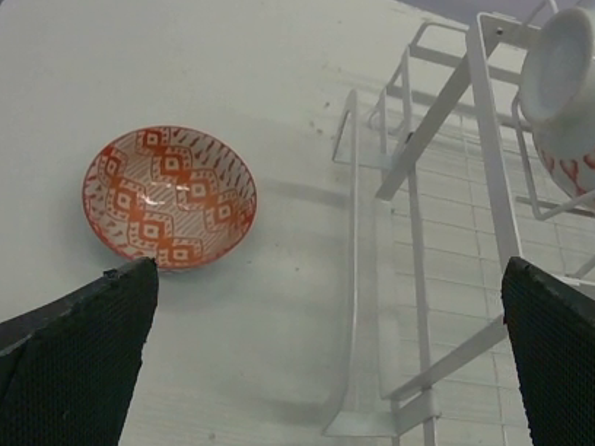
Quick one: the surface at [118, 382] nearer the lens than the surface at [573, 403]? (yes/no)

no

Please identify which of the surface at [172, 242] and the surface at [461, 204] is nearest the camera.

the surface at [172, 242]

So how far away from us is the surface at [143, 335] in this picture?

15cm

